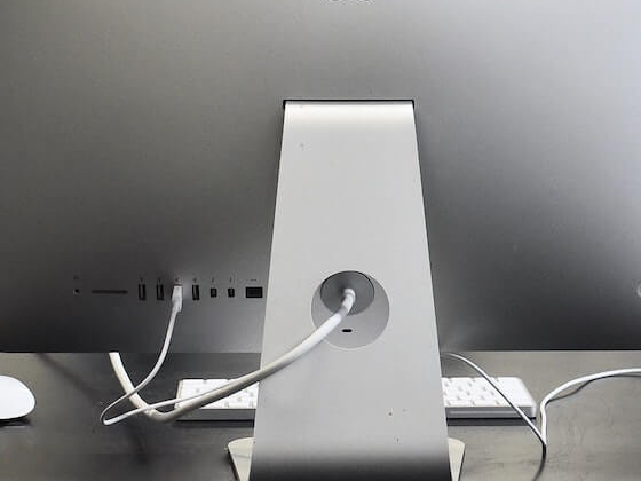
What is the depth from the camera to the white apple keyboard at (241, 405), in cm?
117.3
